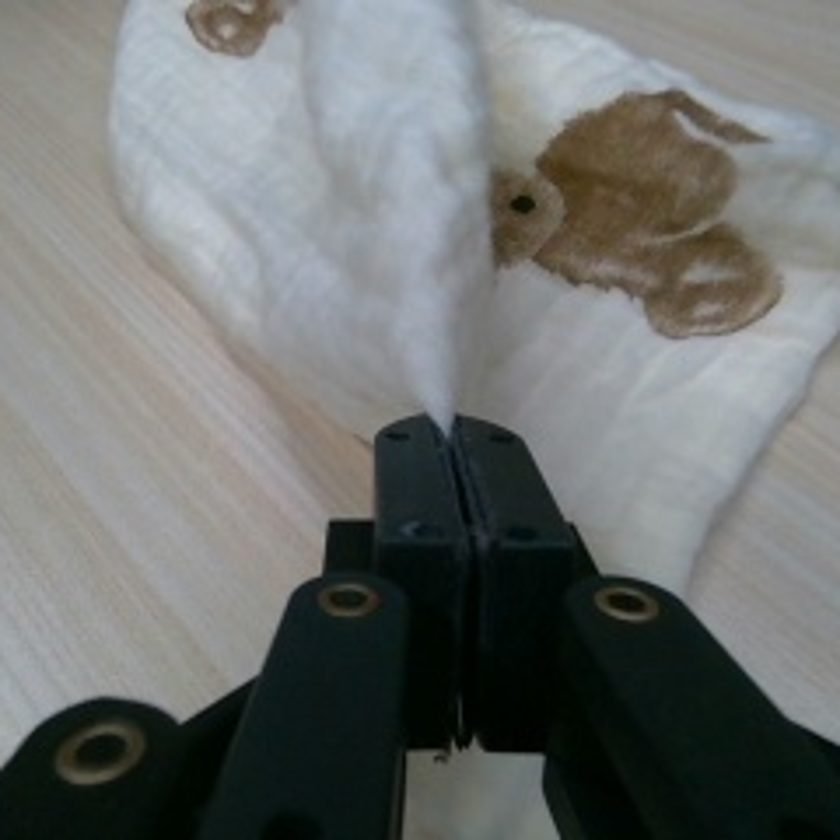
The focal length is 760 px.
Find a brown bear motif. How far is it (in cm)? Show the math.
Location: (607, 218)
Opposite edges: (620, 96), (639, 294)
Size in the image = √((639 - 620)² + (294 - 96)²) = 199 px
Physical size ≈ 4.2 cm
Distance from the camera = focal length × physical size / size in the image = 760 × 4.2 / 199 = 16.0 cm
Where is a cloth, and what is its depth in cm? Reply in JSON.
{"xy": [474, 218], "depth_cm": 12.7}
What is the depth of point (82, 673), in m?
0.13
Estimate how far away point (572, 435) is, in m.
0.15
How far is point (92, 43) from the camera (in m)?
0.23
